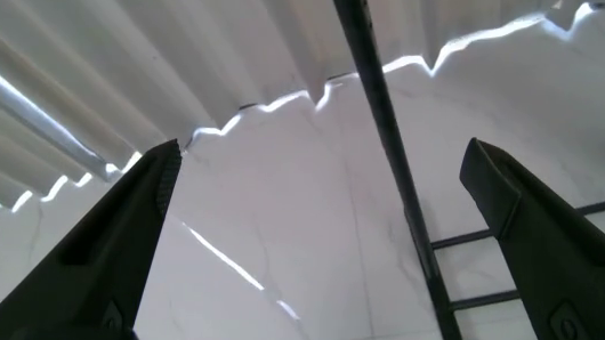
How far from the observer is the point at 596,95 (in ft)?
3.100

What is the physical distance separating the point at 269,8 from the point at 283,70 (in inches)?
8.99

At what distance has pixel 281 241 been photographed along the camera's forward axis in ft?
3.341

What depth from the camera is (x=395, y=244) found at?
90.4cm

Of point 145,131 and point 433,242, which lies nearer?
point 433,242

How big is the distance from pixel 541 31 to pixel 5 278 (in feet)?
6.358

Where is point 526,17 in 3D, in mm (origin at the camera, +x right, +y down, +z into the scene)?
(651, -444, 1085)

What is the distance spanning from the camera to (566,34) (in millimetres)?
1042

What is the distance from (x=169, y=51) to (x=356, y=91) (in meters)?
0.574

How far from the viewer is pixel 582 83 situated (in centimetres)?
97.2

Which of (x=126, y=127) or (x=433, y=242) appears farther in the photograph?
(x=126, y=127)

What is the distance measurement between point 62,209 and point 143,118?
0.514 meters

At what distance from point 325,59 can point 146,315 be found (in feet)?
3.008

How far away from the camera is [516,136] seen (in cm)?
95.9

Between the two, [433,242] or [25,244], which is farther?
[25,244]

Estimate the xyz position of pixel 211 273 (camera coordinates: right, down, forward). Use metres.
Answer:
(-0.256, 0.290, 1.041)

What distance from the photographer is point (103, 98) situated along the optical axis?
114.5cm

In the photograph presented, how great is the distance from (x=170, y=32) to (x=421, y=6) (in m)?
0.683

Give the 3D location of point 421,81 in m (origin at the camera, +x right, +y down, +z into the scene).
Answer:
(0.355, -0.265, 1.119)

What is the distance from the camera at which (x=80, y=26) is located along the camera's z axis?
0.948 m

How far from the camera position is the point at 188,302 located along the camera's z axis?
1015 millimetres
